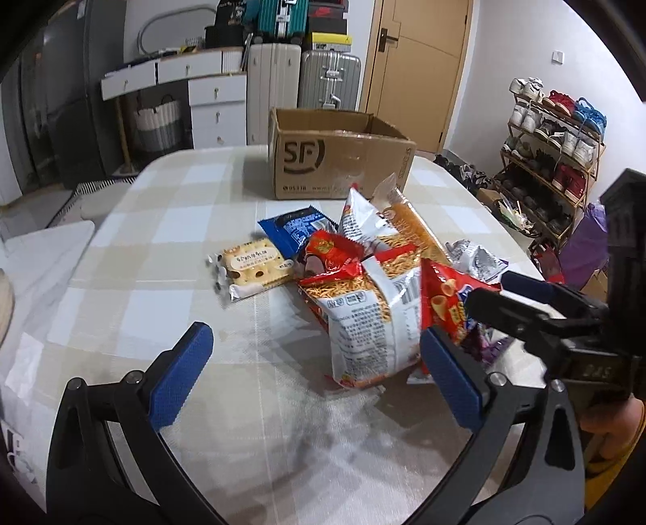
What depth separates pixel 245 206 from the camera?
14.89 inches

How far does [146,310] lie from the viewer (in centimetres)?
22.8

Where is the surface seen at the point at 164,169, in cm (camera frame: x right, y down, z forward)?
(-34.2, -19.3, 46.3)

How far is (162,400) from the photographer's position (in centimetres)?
6.1

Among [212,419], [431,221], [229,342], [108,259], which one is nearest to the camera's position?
[212,419]

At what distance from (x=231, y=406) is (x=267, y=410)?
30mm

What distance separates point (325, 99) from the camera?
1498mm

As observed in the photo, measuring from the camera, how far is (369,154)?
0.373 m

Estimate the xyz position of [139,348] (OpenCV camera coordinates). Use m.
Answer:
(-0.181, 0.093, 0.194)

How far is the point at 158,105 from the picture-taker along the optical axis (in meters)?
1.358

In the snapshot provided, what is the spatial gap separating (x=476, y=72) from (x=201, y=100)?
274.0 cm

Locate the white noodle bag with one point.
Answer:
(363, 323)

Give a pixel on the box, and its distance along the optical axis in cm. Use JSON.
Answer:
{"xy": [338, 158], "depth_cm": 36.9}

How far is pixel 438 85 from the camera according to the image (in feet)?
6.607

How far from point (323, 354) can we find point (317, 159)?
0.277 meters

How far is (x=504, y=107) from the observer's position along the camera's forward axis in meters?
1.582

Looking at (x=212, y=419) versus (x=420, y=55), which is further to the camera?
(x=420, y=55)

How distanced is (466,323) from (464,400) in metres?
0.097
